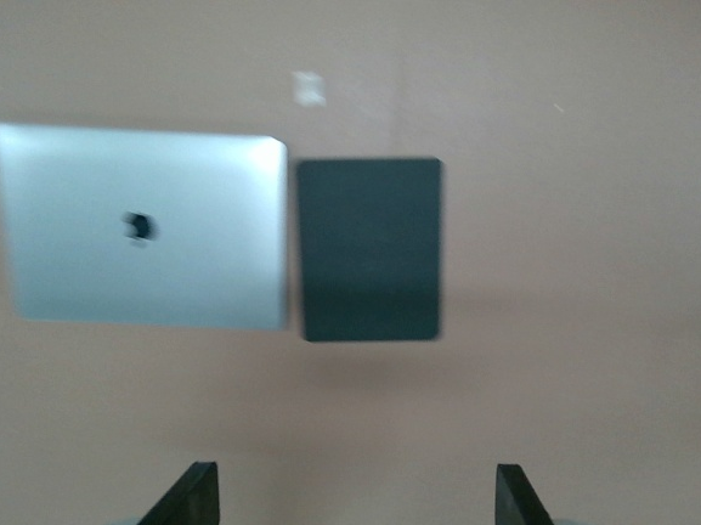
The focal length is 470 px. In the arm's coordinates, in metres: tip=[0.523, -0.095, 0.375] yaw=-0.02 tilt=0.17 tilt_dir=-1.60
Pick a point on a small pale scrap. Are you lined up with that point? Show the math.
Small pale scrap: at (306, 84)
Spot straight below the gripper: (378, 266)
Gap right in the image ≈ -0.071 m
Gap up in the image ≈ 0.193 m
Image right, in the arm's axes = (cos(yaw), sin(yaw)) = (cos(-0.02), sin(-0.02)) = (1.000, -0.020)
Image up, in the arm's axes = (-sin(yaw), cos(yaw)) = (0.020, 1.000)
Move = gap right × image right + gap up × image up = -0.071 × (1.000, -0.020) + 0.193 × (0.020, 1.000) = (-0.067, 0.194) m
New position = tip + move = (0.523, -0.095) + (-0.067, 0.194) = (0.456, 0.099) m
Length of the move = √((-0.067)² + 0.194²) = 0.205 m
Lined up (within 0.02 m)? 0.205 ≥ 0.02, so no
